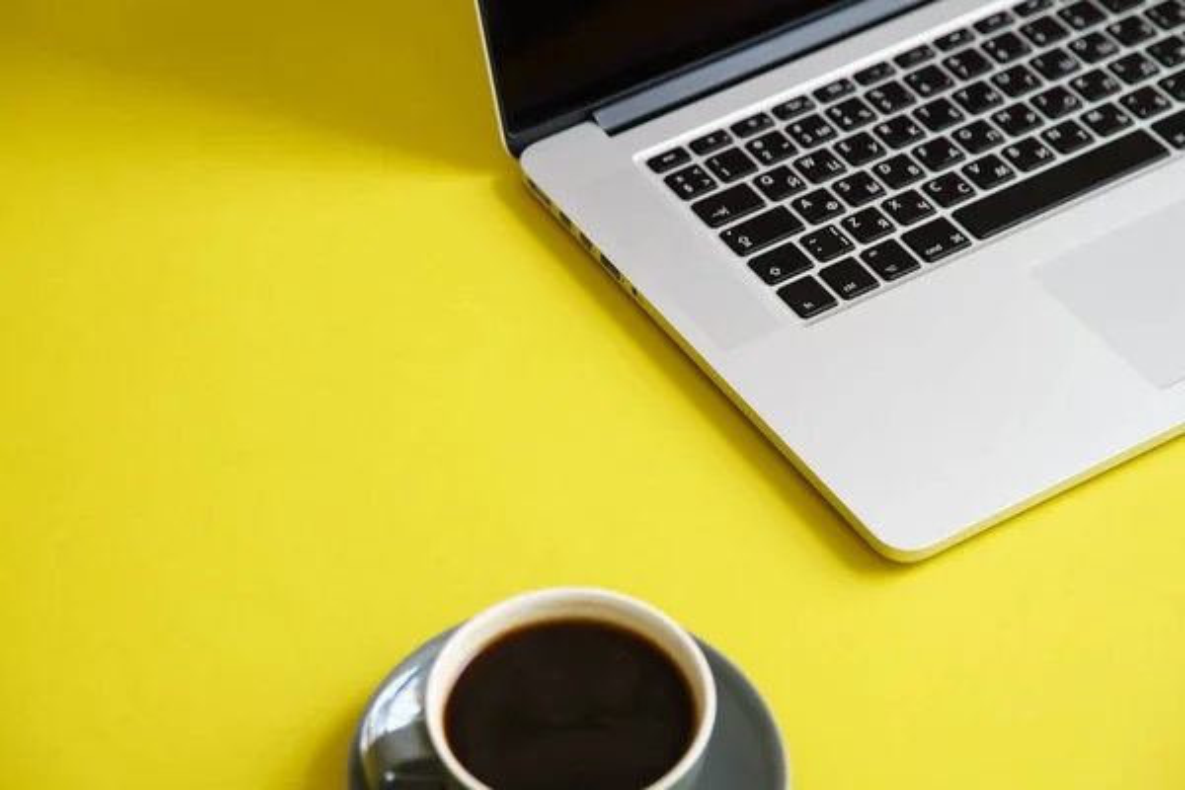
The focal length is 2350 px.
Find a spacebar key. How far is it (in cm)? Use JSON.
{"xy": [1059, 184], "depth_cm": 95.2}
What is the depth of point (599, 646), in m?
0.75
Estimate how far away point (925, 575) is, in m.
0.84
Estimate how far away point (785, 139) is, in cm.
96.3
